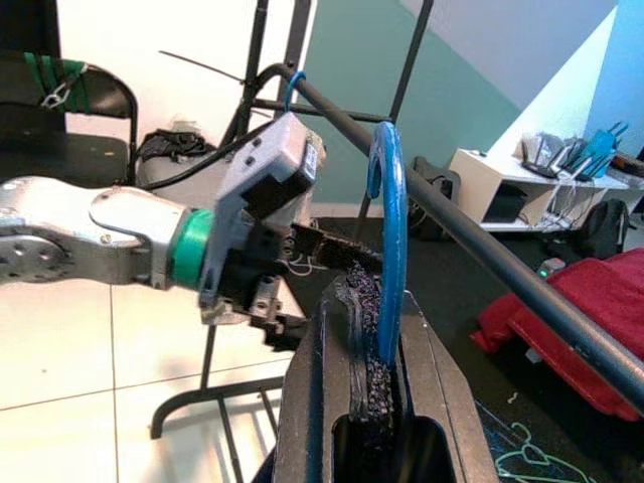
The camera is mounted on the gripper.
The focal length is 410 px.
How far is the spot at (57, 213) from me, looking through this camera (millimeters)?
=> 254
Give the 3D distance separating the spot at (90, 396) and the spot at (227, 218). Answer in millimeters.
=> 972
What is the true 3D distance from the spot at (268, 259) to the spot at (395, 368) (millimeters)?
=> 191
